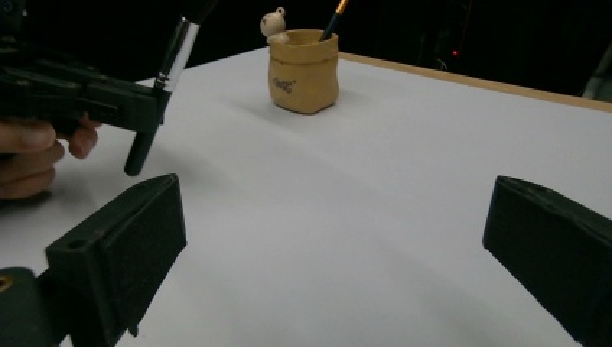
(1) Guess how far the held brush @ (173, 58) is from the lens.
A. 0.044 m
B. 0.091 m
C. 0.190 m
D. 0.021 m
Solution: C. 0.190 m
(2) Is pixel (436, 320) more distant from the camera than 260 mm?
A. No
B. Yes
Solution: A. No
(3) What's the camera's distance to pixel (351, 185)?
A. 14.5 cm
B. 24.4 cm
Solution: B. 24.4 cm
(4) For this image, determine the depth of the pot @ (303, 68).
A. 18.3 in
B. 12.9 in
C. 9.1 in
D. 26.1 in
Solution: B. 12.9 in
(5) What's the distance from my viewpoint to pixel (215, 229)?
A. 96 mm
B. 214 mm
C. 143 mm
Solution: B. 214 mm
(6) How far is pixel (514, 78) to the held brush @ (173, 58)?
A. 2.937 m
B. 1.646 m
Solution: B. 1.646 m
